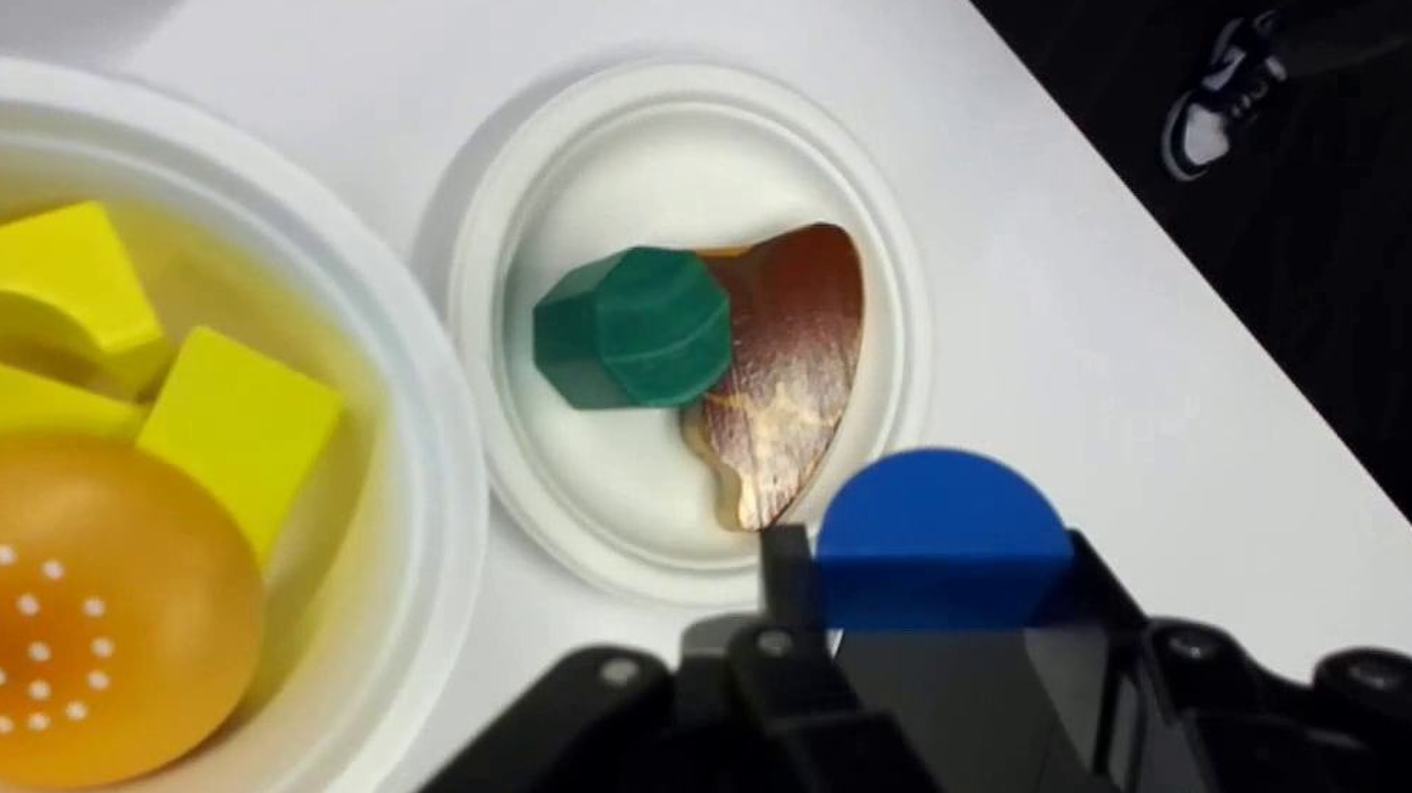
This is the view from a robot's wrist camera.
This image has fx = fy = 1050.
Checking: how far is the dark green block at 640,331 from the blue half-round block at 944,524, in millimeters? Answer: about 115 mm
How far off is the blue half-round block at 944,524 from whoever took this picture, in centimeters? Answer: about 15.7 cm
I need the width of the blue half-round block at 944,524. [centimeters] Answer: about 3.9 cm
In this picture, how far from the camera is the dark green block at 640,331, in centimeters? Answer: about 25.0 cm
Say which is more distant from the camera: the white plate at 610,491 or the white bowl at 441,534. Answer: the white plate
